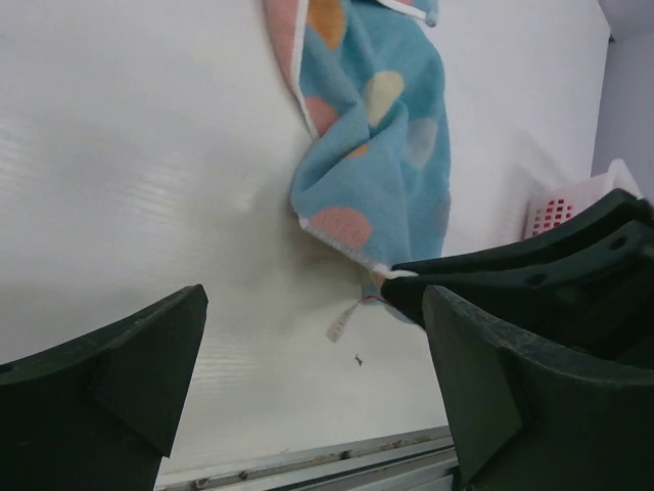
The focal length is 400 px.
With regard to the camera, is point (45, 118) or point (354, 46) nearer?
point (45, 118)

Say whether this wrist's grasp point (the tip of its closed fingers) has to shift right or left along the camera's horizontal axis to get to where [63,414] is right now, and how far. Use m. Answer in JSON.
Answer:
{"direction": "left", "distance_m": 0.042}

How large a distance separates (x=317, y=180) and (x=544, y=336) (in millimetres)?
169

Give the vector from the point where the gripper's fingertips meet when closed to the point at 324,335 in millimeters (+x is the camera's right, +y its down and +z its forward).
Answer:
(2, 48, 157)

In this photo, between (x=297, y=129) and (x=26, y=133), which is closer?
(x=26, y=133)

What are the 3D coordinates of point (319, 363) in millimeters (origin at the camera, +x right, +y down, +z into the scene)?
(-8, 86, 306)

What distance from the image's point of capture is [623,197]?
177 millimetres

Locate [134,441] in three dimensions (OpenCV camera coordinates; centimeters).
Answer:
(-4.8, 4.6, 9.7)

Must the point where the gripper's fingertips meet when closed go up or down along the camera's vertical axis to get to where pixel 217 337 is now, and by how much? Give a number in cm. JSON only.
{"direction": "down", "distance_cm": 3.7}

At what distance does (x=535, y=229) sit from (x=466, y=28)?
0.874 ft

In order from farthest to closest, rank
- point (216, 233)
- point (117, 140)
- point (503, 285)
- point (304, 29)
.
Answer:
point (304, 29) → point (216, 233) → point (117, 140) → point (503, 285)

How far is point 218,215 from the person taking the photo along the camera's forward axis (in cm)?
24.4

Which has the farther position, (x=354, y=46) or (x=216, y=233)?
(x=354, y=46)

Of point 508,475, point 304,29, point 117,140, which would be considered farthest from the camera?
point 304,29

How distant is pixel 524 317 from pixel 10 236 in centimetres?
23.2

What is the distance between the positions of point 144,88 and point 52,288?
11.2 cm

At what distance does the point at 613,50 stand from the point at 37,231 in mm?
970

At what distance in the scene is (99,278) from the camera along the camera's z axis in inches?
8.02

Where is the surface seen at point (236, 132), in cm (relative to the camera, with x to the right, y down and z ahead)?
(-5.8, -7.4, 24.7)

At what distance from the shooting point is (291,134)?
0.897ft

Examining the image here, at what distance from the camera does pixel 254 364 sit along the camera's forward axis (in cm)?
26.8

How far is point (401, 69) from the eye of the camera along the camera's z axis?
328mm

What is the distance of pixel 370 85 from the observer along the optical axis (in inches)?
12.14

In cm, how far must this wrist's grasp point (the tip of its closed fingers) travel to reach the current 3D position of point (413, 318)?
8.1

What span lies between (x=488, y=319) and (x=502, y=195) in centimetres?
40.8

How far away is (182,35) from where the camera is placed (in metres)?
0.221

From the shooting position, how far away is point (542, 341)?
9.2 cm
